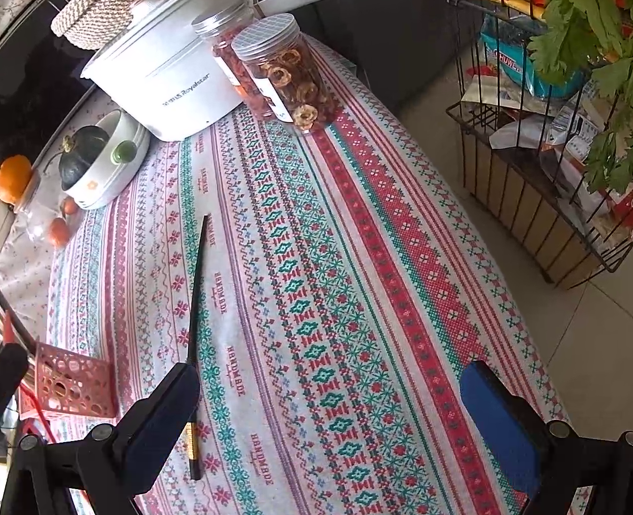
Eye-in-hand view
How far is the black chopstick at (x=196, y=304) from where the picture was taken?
~10.2 inches

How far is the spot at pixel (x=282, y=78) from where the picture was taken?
~9.3 inches

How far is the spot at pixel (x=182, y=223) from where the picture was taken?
~12.3 inches

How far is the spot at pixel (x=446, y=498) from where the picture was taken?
~5.2 inches

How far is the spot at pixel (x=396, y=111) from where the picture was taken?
~24.7 inches

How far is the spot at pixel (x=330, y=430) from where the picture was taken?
~7.1 inches

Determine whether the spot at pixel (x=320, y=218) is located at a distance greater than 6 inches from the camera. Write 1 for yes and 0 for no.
1

